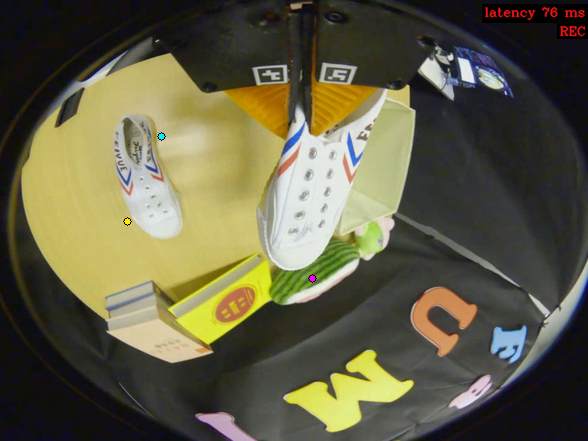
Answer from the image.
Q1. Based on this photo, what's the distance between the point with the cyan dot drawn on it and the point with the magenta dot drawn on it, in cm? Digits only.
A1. 47.7

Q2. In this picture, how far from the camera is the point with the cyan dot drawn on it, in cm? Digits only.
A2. 25.0

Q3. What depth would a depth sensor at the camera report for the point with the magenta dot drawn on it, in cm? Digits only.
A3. 48.3

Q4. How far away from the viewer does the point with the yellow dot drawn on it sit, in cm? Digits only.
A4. 28.0

